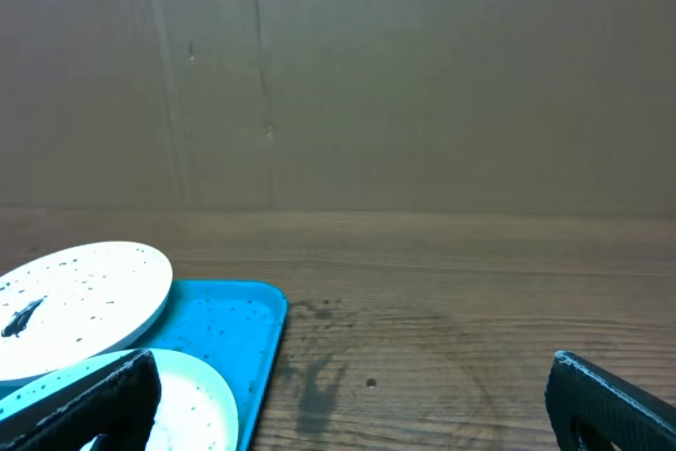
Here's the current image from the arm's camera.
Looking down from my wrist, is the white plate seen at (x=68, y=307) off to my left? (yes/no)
Yes.
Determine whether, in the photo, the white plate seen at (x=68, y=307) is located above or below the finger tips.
Above.
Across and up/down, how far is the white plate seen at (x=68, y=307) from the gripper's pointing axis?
28.0 centimetres to the left; 16.8 centimetres down.
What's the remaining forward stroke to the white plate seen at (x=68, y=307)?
~25.3 centimetres.
